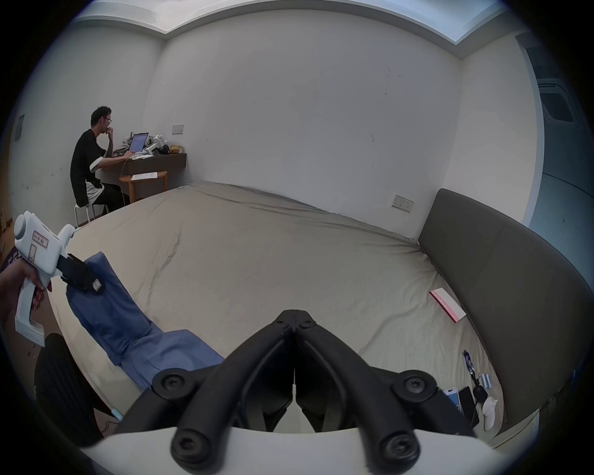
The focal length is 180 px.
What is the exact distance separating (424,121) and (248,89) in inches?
55.82

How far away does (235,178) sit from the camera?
4.661 feet

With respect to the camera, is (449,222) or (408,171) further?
(408,171)

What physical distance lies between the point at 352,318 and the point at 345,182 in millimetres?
1042

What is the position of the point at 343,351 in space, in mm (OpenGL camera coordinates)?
(20, -50, -65)

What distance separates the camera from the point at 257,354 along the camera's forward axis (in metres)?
0.064

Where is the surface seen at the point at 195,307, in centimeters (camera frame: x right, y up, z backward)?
(-26.9, -18.6, -39.3)

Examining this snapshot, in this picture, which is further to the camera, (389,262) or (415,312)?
(389,262)

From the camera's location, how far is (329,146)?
3.838 feet

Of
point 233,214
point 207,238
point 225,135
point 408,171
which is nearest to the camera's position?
point 207,238

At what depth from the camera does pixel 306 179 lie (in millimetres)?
1309

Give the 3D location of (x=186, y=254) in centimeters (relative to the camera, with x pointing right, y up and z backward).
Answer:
(-40.8, -6.2, -56.2)

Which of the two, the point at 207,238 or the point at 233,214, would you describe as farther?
the point at 233,214

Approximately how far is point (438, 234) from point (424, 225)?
22.7 centimetres

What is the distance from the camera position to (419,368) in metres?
0.328

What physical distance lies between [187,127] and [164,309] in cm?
173.4

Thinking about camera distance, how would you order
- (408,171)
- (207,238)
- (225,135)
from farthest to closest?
(225,135)
(408,171)
(207,238)

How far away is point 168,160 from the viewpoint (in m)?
1.207

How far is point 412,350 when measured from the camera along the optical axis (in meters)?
0.389

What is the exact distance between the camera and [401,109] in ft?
3.026

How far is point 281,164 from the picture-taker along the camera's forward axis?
1.295 meters

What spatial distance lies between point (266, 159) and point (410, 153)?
113.0 centimetres

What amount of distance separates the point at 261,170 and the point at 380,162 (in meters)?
0.932
